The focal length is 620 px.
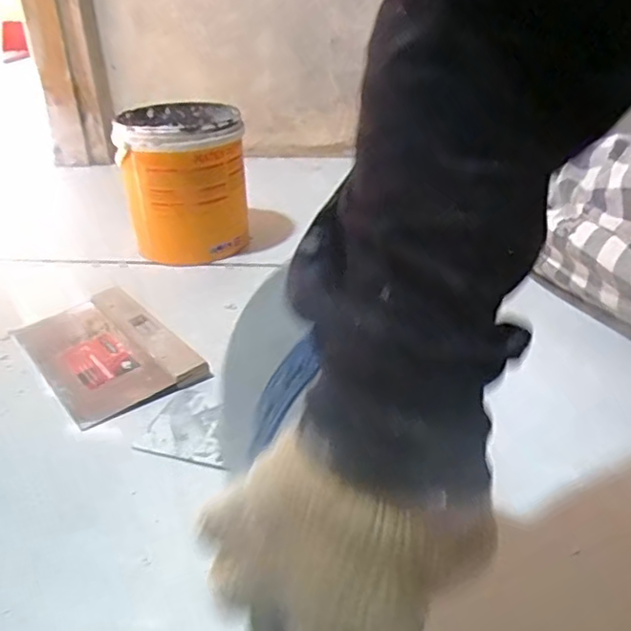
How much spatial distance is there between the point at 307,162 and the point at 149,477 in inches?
31.32

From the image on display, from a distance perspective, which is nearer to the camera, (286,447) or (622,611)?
(286,447)

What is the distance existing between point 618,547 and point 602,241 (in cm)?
27.9

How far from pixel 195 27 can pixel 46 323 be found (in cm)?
70.6

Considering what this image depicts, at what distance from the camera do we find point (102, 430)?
0.492 meters

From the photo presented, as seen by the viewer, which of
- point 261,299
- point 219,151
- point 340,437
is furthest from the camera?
point 219,151

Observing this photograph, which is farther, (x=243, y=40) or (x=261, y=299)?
(x=243, y=40)

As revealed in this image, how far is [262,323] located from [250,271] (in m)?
0.435

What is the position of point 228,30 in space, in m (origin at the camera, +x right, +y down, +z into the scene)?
(-0.158, -0.514, 1.111)

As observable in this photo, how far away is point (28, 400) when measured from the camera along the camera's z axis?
525 mm

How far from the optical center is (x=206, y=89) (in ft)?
3.817

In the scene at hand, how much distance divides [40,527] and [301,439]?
255 mm

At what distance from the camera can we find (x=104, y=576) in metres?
0.373

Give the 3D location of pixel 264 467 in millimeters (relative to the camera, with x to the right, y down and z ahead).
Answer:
(-21, 63, 255)

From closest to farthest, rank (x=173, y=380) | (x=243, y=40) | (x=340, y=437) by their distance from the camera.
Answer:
(x=340, y=437) < (x=173, y=380) < (x=243, y=40)

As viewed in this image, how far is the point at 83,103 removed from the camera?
1112 millimetres

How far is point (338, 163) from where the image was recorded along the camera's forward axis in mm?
1056

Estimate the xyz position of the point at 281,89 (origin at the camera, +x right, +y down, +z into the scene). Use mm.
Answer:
(-60, -396, 1081)

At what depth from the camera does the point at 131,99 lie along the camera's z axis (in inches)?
46.41

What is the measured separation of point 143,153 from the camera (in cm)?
69.2

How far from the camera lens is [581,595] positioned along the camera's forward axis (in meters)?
0.352

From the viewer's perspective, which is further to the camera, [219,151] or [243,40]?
[243,40]
